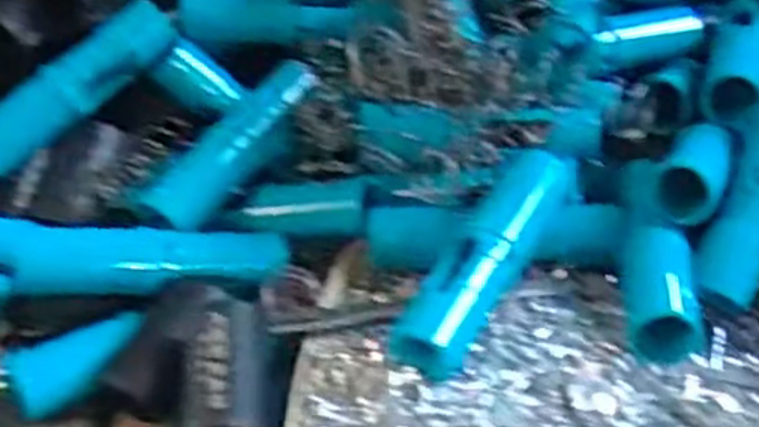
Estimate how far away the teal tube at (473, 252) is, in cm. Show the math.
Edges: (554, 153), (413, 365)
Physical span ≈ 11.0 cm
Span in pixels = √((554 − 413)² + (365 − 153)²) = 255 px
Focal length ≈ 950 px
Distance from the camera = focal length × physical span / span in pixels = 950 × 11.0 / 255 = 41.0 cm
